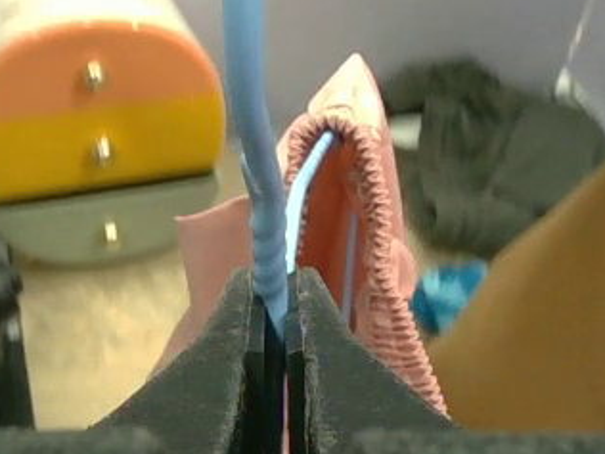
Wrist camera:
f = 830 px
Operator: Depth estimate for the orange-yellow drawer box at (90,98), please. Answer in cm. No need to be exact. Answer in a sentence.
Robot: The camera is separated from the orange-yellow drawer box at (90,98) by 69 cm.
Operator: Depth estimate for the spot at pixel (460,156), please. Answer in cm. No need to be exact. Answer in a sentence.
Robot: The camera is separated from the spot at pixel (460,156) by 94 cm.
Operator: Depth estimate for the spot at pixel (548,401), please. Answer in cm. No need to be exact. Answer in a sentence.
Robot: The camera is separated from the spot at pixel (548,401) by 55 cm.
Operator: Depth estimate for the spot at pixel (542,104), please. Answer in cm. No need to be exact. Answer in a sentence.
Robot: The camera is separated from the spot at pixel (542,104) by 98 cm.
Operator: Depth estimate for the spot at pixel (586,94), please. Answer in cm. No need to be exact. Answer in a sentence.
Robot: The camera is separated from the spot at pixel (586,94) by 109 cm.
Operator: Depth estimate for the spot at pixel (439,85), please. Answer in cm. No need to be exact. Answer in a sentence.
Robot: The camera is separated from the spot at pixel (439,85) by 101 cm.
